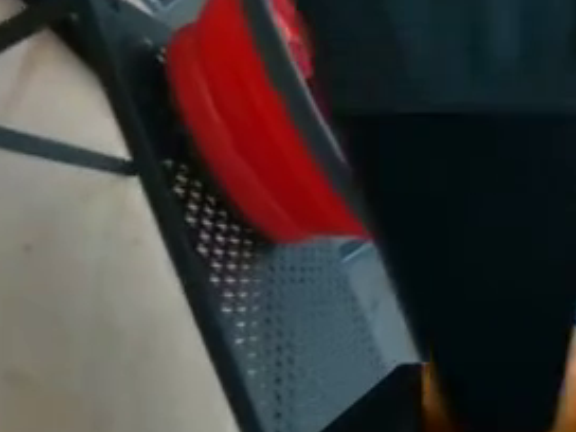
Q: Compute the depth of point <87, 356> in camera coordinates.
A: 18.1 inches
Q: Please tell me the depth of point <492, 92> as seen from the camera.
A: 2.5 inches
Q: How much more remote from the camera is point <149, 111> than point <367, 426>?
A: 11.5 inches
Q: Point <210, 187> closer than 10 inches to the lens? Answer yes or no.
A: no
